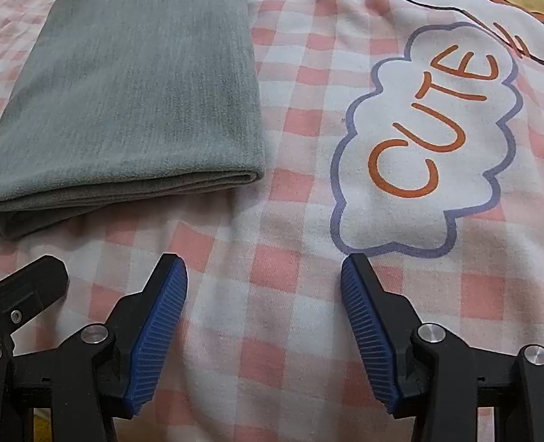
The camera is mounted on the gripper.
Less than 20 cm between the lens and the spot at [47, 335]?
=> Yep.
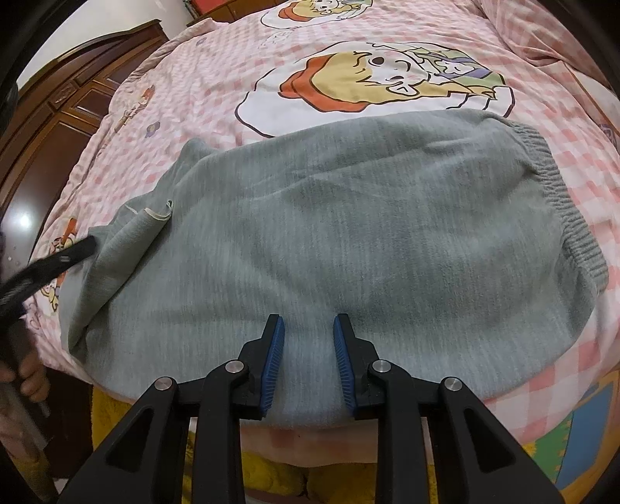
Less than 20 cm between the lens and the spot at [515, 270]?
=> Yep.
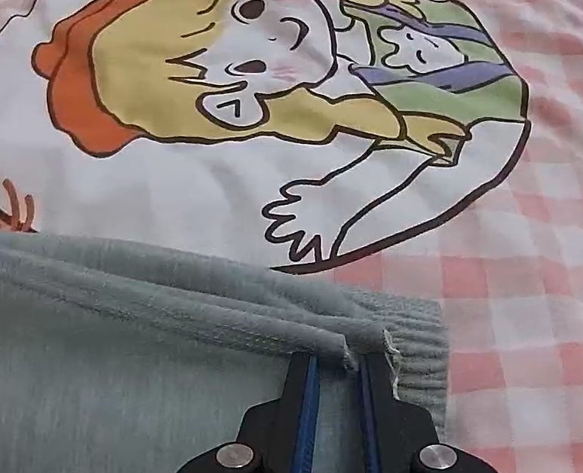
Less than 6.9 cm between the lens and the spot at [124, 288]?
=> Nope.
